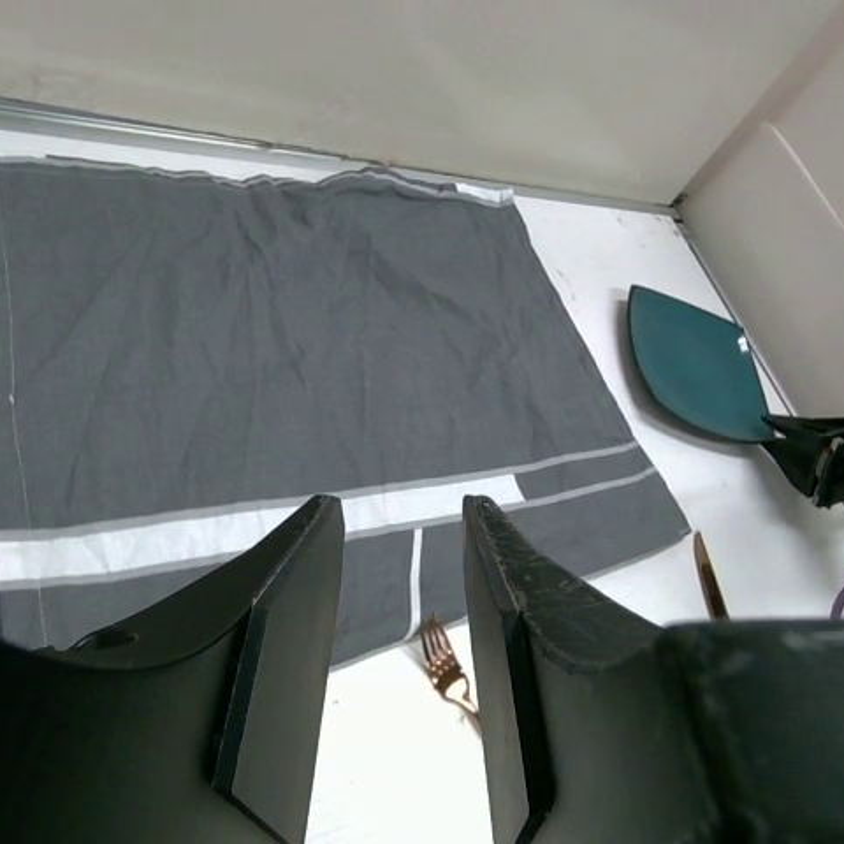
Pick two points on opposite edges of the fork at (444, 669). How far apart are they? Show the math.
Physical size: about 6.3 cm
Endpoints: (423, 624), (464, 711)
Size in pixels = sqrt((464 - 423)^2 + (711 - 624)^2) = 96 px
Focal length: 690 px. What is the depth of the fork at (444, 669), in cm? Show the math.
Distance = focal length * physical size / size in pixels = 690 * 6.3 / 96 = 45.3 cm
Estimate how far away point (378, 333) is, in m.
0.584
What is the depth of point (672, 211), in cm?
97.2
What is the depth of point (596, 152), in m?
0.840
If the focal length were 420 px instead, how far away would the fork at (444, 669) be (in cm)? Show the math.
Distance = focal length * physical size / size in pixels = 420 * 6.3 / 96 = 27.6 cm
